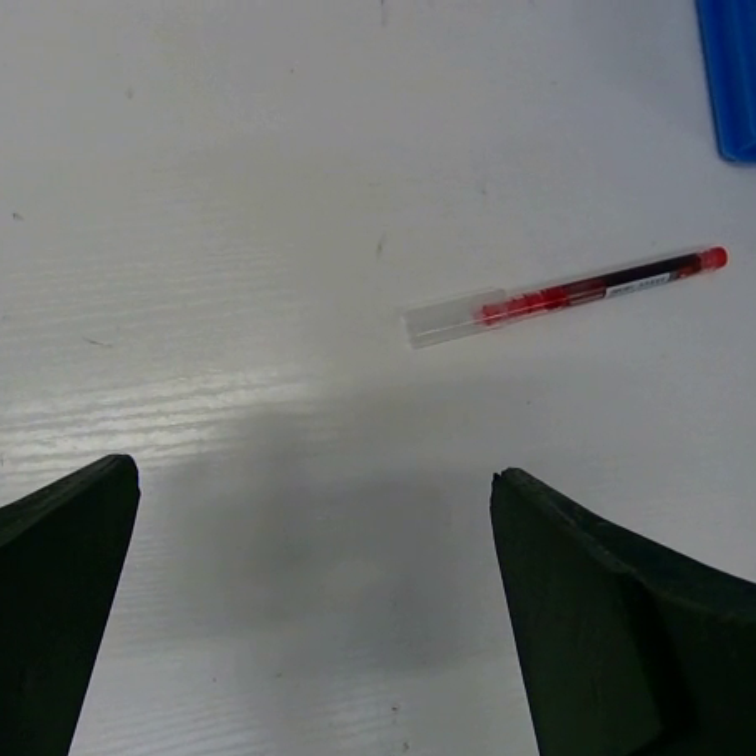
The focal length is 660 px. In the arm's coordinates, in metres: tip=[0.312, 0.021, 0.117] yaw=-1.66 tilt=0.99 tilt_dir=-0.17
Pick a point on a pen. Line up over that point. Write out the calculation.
Pen: at (563, 297)
Going straight down, the gripper lands at: (288, 476)
Gap right in the image ~ 0.111 m
Gap up in the image ~ 0.073 m
Image right, in the arm's axes = (cos(yaw), sin(yaw)) = (cos(-1.66), sin(-1.66)) = (-0.089, -0.996)
Image up, in the arm's axes = (-sin(yaw), cos(yaw)) = (0.996, -0.089)
Move = gap right * image right + gap up * image up = 0.111 * (-0.089, -0.996) + 0.073 * (0.996, -0.089) = (0.063, -0.117) m
Goal = tip + move = (0.312, 0.021) + (0.063, -0.117) = (0.375, -0.096) m
Length of the move = sqrt(0.063**2 + (-0.117)**2) = 0.133 m
Lined up to begin with (within 0.02 m)? 0.133 >= 0.02, so no
